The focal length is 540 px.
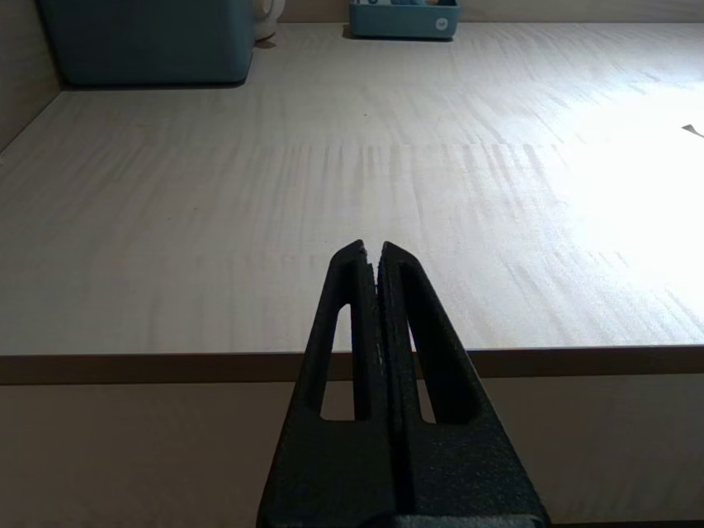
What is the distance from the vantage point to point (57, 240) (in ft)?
0.871

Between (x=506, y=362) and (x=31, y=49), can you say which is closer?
(x=506, y=362)

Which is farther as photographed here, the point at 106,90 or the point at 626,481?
the point at 106,90

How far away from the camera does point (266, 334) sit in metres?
0.222

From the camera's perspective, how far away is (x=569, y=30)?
0.577 meters

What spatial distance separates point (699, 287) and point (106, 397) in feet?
0.896

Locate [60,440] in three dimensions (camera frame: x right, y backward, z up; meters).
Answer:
(-0.134, -0.235, -0.081)

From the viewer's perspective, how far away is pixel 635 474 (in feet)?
0.906

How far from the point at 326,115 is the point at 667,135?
239 millimetres

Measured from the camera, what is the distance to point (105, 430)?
9.19 inches

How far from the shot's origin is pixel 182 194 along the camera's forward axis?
30.3cm

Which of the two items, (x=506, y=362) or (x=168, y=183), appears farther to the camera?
(x=168, y=183)

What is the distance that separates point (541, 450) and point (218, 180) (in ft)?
0.748

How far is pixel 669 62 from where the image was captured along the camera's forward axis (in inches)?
19.87

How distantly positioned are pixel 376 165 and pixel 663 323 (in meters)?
0.179

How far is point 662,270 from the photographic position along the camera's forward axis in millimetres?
266

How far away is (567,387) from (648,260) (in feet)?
0.280

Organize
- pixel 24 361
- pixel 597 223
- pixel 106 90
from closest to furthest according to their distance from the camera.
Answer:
pixel 24 361, pixel 597 223, pixel 106 90

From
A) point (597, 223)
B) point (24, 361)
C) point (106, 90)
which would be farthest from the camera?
point (106, 90)

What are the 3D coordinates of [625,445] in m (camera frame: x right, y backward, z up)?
(0.132, -0.261, -0.088)

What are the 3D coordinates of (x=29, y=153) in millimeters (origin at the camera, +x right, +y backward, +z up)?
(-208, -333, 72)

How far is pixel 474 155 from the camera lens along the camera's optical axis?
351 mm

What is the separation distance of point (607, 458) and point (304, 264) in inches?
7.00
